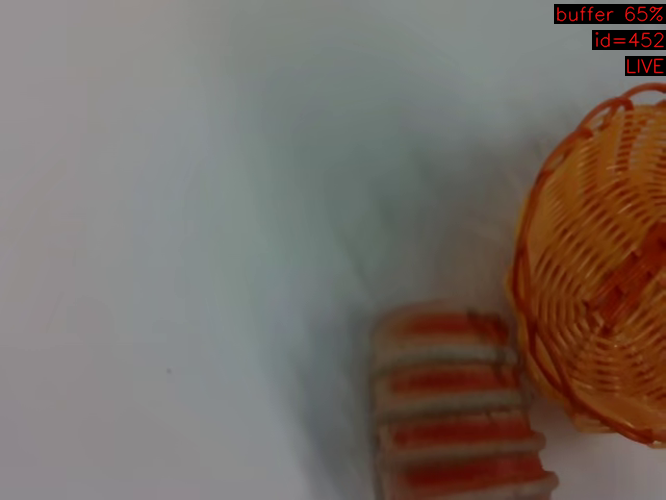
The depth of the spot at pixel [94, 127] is 25.0 cm.
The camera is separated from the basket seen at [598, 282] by 27.4 cm.
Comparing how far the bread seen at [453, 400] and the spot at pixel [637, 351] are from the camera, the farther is the spot at pixel [637, 351].
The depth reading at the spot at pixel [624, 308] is 27.2 cm.
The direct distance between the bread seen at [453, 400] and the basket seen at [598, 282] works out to 10.3 cm.
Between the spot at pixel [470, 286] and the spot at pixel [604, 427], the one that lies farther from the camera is the spot at pixel [470, 286].
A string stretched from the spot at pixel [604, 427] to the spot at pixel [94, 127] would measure 21.9 cm.
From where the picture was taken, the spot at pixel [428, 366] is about 21.8 cm away.
